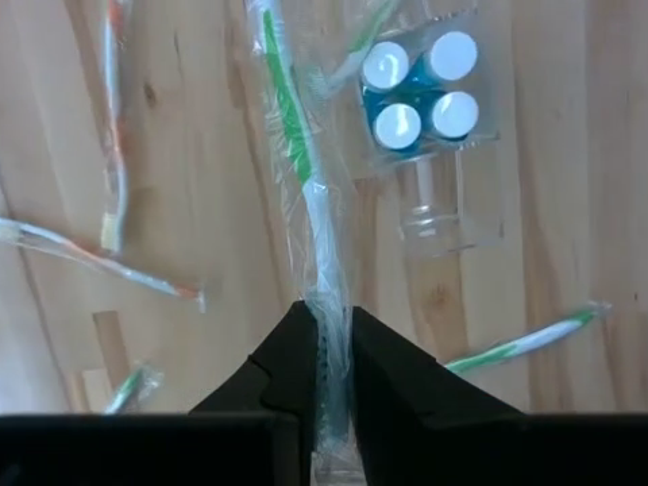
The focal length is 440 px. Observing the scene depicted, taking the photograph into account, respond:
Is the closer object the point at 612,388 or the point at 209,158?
the point at 209,158

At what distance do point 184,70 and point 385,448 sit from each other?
309 mm

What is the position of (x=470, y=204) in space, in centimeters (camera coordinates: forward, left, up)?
(32.9, -10.6, 2.8)

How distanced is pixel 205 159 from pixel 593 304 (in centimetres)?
31.1

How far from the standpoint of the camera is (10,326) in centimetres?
35.9

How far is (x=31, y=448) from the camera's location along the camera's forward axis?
1.33 inches

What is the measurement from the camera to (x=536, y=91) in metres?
0.312

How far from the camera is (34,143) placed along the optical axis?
1.070ft

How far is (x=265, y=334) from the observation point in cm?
35.5

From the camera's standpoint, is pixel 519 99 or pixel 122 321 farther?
pixel 122 321

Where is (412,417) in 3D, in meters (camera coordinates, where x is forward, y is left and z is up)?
(0.061, -0.012, -0.024)

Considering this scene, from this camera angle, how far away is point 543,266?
1.108ft

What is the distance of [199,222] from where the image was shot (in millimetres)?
336

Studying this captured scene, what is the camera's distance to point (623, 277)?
1.109 ft

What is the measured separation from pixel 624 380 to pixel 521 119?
218mm

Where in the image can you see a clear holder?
(440,218)

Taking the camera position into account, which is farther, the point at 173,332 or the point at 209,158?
the point at 173,332

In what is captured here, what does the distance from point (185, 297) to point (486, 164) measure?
0.825ft
